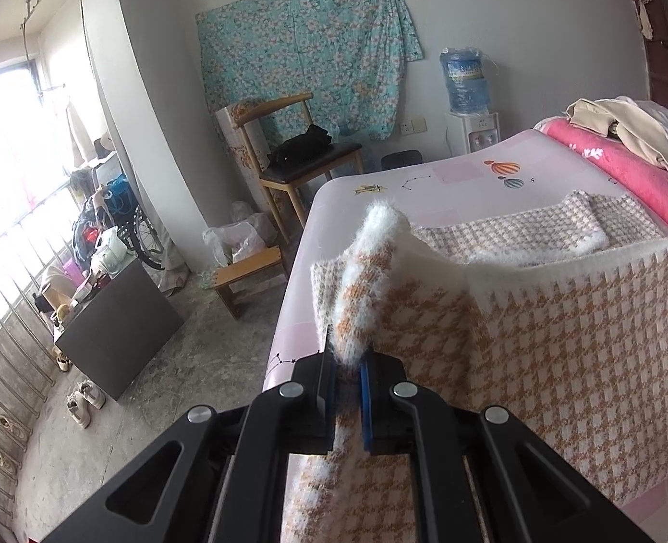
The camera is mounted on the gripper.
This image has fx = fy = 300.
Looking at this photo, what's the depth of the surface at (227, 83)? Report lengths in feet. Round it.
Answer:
5
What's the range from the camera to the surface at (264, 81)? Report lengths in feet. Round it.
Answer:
5
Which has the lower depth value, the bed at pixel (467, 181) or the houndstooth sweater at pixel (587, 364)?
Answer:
houndstooth sweater
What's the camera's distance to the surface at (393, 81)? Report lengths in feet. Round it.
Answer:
5
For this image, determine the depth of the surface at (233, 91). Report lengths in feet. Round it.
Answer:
5
